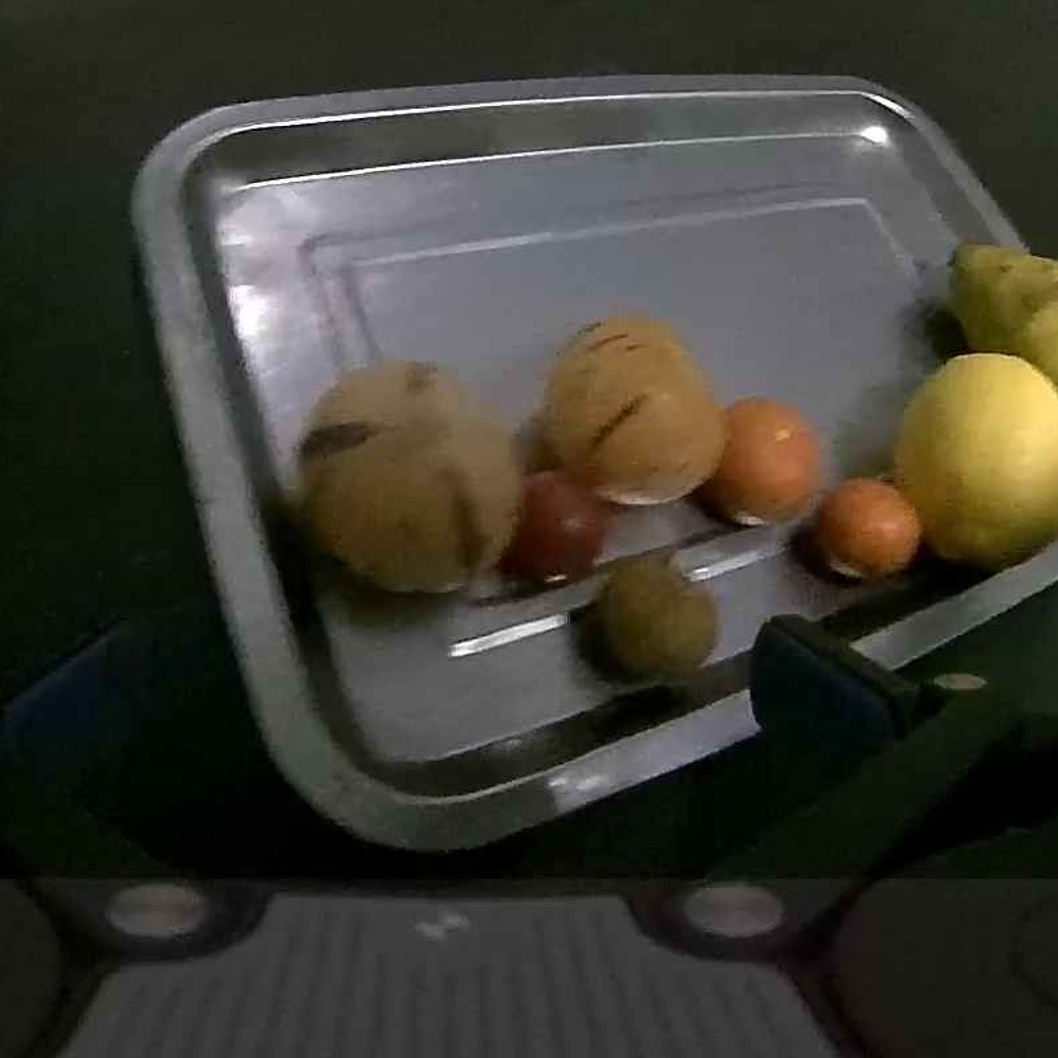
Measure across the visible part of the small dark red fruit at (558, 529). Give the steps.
True size ~ 2.4 cm
Edge pixels: (544, 581), (573, 479)
Size in the image = sqrt((573 - 544)**2 + (581 - 479)**2) = 106 px
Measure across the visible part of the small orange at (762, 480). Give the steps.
True size ~ 3.2 cm
Edge pixels: (751, 523), (784, 405)
Size in the image = sqrt((784 - 751)**2 + (523 - 405)**2) = 123 px
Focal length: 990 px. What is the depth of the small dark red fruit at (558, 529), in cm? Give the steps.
Distance from the camera = focal length * true size / size in the image = 990 * 2.4 / 106 = 22.4 cm
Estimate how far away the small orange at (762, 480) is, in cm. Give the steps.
Distance from the camera = focal length * true size / size in the image = 990 * 3.2 / 123 = 25.8 cm
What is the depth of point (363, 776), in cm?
18.9
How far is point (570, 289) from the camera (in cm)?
28.3
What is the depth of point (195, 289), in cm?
23.9
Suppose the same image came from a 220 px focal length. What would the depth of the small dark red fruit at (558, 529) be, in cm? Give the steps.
Distance from the camera = focal length * true size / size in the image = 220 * 2.4 / 106 = 5.0 cm
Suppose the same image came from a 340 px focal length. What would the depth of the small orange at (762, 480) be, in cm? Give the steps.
Distance from the camera = focal length * true size / size in the image = 340 * 3.2 / 123 = 8.8 cm
